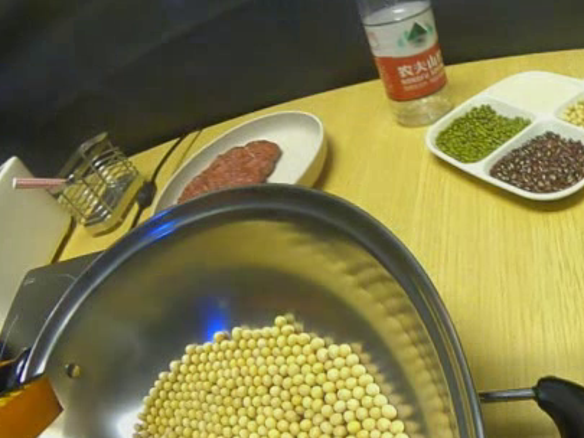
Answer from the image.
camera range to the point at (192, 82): 0.637 meters.
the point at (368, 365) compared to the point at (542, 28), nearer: The point at (368, 365).
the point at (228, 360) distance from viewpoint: 0.254 meters.
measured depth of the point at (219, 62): 0.603 meters.
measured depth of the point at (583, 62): 0.398 meters.
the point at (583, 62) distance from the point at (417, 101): 0.192 meters.
